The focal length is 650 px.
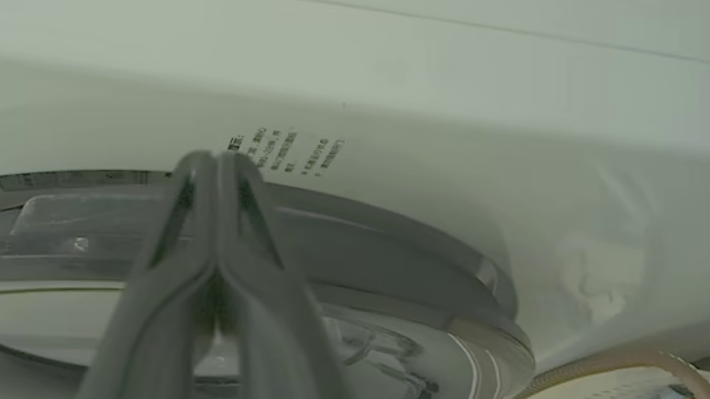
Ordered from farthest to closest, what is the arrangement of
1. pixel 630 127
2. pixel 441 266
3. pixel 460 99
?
1. pixel 441 266
2. pixel 630 127
3. pixel 460 99

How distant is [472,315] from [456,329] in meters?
0.01

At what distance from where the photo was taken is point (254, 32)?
0.23 meters

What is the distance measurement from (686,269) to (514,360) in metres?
0.10

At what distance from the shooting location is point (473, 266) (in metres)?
0.35

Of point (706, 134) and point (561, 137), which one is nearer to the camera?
point (561, 137)

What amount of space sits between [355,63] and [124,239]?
0.364ft

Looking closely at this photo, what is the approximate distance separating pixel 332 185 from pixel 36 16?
13.7 centimetres

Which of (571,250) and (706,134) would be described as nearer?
(706,134)

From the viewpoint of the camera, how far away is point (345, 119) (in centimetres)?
24.0

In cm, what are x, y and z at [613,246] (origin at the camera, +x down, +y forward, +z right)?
(2.0, 35.3, 11.9)

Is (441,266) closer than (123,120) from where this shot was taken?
No

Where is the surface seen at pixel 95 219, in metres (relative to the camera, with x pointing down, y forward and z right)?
(0.009, 0.246, -0.101)

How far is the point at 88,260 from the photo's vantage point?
24.5 centimetres

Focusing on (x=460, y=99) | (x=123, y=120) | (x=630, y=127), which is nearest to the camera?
(x=123, y=120)

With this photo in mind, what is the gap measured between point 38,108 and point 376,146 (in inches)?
5.03

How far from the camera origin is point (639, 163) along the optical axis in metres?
0.29

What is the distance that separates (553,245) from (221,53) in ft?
0.66

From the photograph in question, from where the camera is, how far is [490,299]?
36.2 centimetres

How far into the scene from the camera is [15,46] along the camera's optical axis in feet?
0.63

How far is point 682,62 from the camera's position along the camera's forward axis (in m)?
0.31

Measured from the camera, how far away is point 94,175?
0.847ft

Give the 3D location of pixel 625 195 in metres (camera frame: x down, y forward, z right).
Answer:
(-0.004, 0.307, 0.110)
